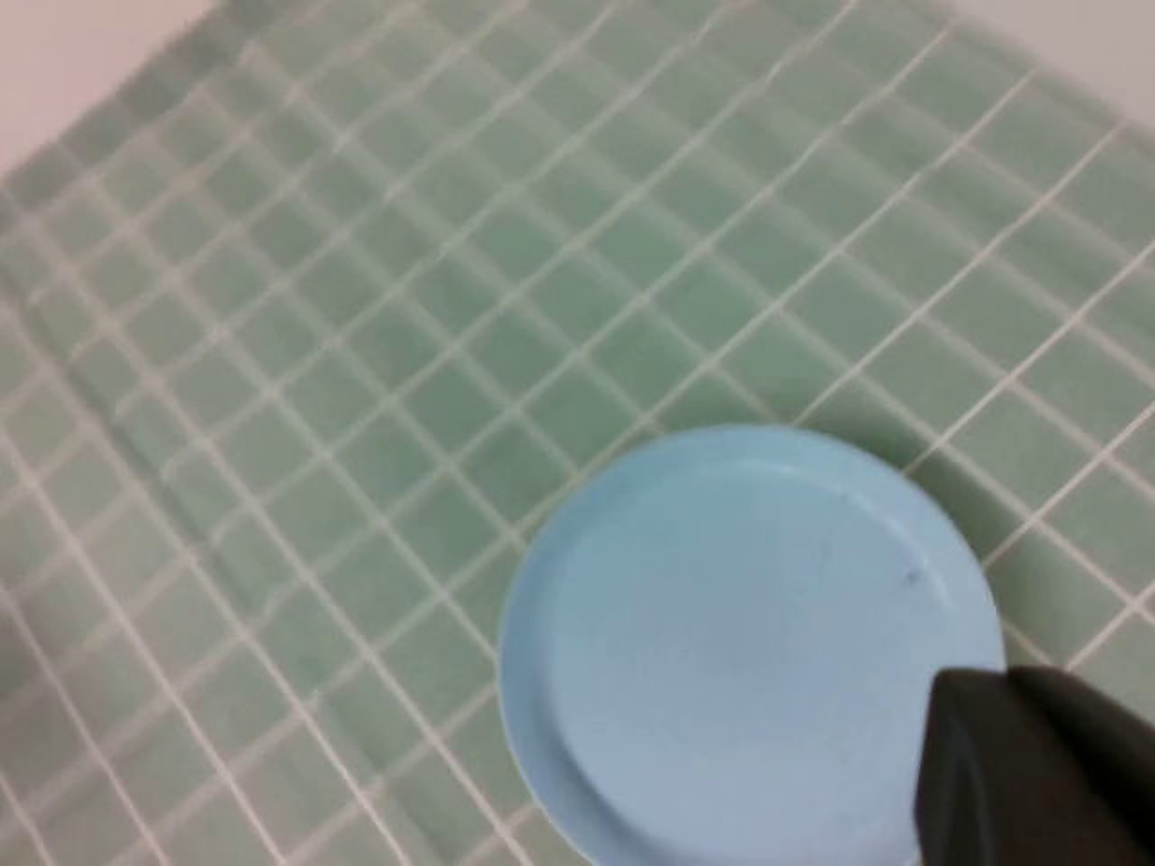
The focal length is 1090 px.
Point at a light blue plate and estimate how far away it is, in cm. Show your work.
Pixel: (735, 614)
Opposite edges: (500, 646), (1000, 646)
Apparent size = 1000 - 500 = 500 px
Real size ≈ 19.3 cm
Depth = focal length * real size / apparent size = 1090 * 19.3 / 500 = 42.1 cm
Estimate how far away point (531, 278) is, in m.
0.532
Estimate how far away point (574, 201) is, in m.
0.542
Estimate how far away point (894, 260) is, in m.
0.495
